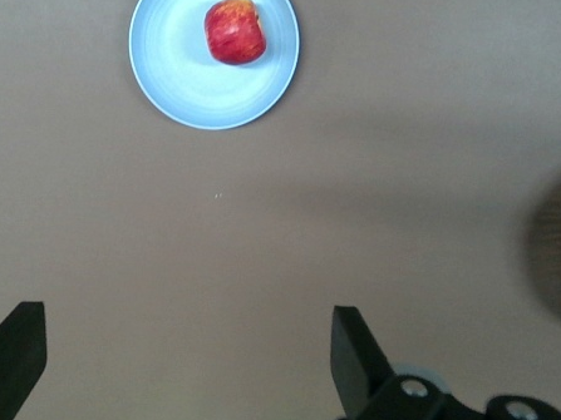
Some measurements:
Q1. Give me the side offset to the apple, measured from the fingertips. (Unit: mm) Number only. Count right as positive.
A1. +27

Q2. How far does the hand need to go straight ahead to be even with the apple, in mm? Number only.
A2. 359

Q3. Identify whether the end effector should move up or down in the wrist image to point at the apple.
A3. up

